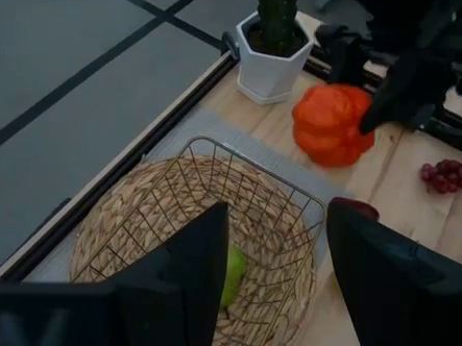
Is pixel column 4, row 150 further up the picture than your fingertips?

yes

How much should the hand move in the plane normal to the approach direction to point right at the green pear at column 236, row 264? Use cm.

left: 3.3 cm, then down: 24.4 cm

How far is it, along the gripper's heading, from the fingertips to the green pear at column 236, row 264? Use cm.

30.3 cm

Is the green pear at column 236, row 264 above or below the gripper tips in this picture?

below

